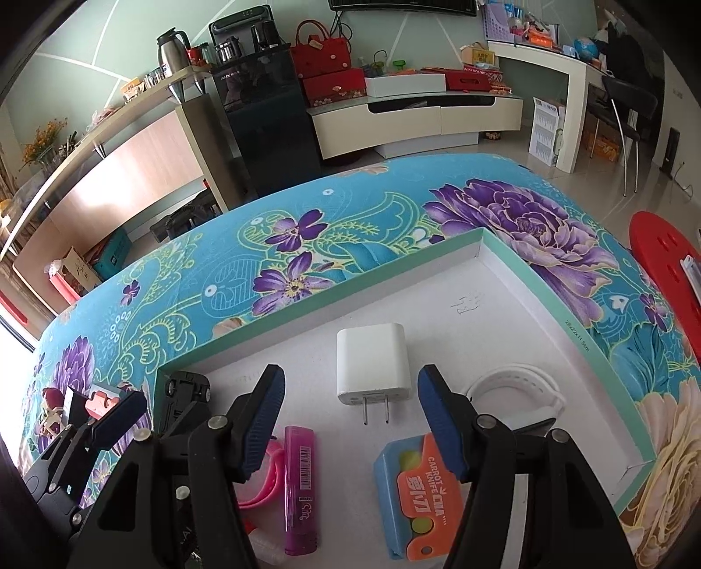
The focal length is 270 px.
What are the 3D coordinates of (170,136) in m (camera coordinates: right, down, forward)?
(-0.845, -0.776, 0.877)

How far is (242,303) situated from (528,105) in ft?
6.48

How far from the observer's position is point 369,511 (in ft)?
0.38

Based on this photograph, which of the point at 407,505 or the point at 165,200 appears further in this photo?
the point at 165,200

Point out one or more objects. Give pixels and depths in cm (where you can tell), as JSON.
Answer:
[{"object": "shallow box", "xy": [333, 302], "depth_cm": 19.2}, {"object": "white charger plug", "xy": [373, 366], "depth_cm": 14.6}, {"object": "purple tube", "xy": [300, 486], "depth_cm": 12.1}, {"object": "white band", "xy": [517, 390]}]

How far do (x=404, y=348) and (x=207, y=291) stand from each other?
0.20m

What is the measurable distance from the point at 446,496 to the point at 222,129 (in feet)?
5.01

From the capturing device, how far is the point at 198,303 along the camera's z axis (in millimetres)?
241

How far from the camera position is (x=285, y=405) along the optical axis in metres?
0.17

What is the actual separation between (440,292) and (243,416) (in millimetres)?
165

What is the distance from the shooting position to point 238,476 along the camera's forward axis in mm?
60

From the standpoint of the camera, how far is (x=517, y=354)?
0.15 metres

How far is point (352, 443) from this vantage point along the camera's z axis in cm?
14.4

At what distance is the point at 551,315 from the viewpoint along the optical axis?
0.15 meters

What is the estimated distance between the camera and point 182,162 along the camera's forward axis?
100.5 cm

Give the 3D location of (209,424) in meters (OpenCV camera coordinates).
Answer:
(-0.045, 0.040, 0.071)

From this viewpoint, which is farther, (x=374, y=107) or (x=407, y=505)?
(x=374, y=107)

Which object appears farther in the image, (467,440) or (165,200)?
(165,200)
